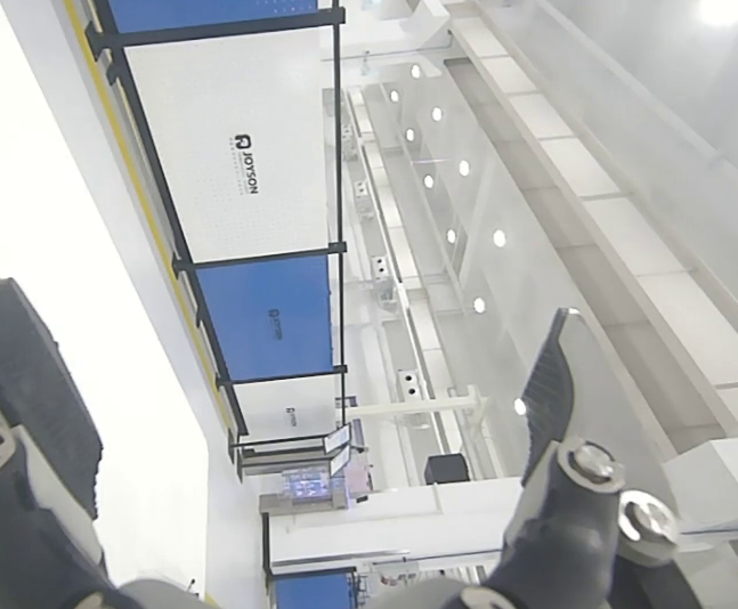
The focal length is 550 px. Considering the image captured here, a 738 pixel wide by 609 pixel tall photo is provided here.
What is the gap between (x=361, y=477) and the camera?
156.42 inches

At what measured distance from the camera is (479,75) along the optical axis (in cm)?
533.1

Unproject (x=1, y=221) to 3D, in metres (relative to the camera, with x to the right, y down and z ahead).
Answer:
(-0.271, -0.061, 0.341)

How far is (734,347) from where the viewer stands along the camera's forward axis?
3.497m

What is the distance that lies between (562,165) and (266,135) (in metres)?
2.792

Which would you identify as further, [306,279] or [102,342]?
[306,279]

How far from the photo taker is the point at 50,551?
65mm

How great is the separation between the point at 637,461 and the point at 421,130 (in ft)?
20.257

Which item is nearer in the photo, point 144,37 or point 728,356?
point 144,37

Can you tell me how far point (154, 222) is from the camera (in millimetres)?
2627

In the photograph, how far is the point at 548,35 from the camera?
14.677 feet

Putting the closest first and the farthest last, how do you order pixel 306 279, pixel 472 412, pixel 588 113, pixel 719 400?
pixel 306 279
pixel 719 400
pixel 588 113
pixel 472 412

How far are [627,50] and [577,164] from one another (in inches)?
33.96

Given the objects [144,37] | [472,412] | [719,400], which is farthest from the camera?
[472,412]

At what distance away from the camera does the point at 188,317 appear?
3.084m

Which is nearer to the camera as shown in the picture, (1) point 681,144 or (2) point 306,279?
(2) point 306,279

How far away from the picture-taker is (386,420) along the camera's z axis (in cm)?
479.2

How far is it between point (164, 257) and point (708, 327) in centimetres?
338.1

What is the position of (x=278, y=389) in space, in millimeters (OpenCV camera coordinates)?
(-629, 587, 3505)

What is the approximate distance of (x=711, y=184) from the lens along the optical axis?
11.401ft

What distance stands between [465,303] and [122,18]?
429.0 centimetres

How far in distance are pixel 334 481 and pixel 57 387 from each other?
3.977 m

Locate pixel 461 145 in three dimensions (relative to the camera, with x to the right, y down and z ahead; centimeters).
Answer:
(95.6, -169.2, 557.6)
